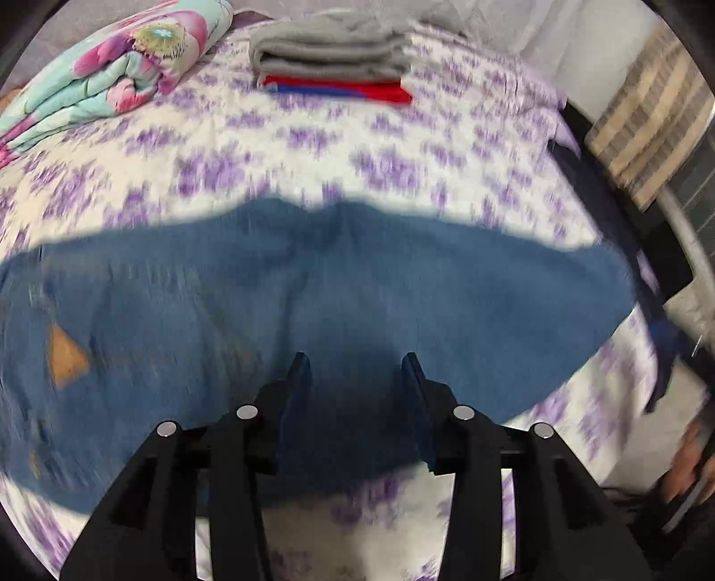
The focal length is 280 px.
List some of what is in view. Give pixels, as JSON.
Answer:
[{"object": "floral quilt", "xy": [112, 76]}]

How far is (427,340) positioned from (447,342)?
0.043 ft

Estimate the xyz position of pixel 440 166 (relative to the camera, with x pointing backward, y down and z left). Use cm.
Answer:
(-26.8, -13.9, -9.4)

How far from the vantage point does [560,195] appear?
36.8 centimetres

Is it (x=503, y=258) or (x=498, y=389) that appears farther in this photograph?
(x=503, y=258)

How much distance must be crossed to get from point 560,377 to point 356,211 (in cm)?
20.7

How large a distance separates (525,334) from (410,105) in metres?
0.358

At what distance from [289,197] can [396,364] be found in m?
0.140

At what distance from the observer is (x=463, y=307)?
0.540 feet

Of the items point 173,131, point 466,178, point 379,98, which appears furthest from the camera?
point 379,98

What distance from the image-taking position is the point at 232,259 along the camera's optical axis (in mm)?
134

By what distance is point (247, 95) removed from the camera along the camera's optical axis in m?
0.253

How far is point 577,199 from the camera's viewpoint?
40.0cm

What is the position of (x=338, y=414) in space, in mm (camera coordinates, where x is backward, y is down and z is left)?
(-124, 58, 8)

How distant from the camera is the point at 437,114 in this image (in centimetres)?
35.2

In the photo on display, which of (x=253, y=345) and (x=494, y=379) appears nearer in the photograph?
(x=253, y=345)

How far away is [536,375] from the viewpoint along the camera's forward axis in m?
0.166

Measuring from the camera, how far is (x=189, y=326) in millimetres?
116
